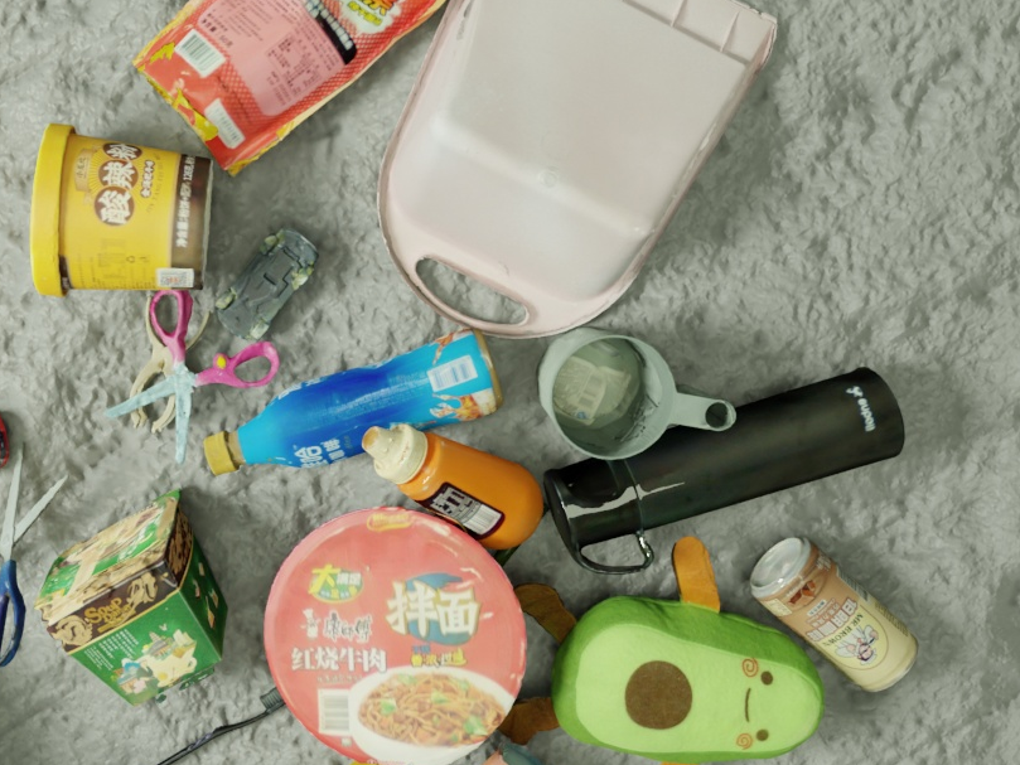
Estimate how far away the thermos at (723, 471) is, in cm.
82.4
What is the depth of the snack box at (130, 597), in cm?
85.9
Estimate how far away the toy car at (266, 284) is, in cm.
84.8
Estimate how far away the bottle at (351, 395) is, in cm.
84.5
